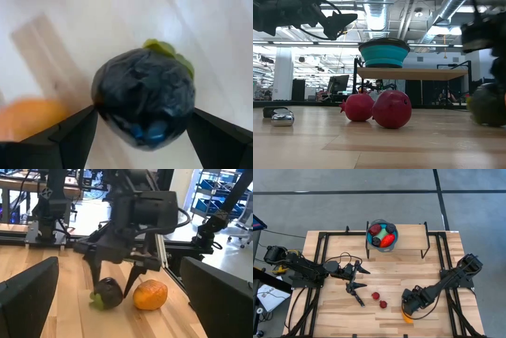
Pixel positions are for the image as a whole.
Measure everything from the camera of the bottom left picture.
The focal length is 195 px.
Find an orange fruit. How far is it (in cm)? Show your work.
Pixel: (150, 294)
Edge pixels: (150, 279), (150, 310)
Size in the image = 310 - 279 = 31 px
Actual size ~ 6.4 cm
Distance from the camera = focal length * actual size / size in the image = 195 * 6.4 / 31 = 40.3 cm
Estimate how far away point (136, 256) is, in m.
0.385
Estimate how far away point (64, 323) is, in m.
0.355
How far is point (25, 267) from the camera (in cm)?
50.3
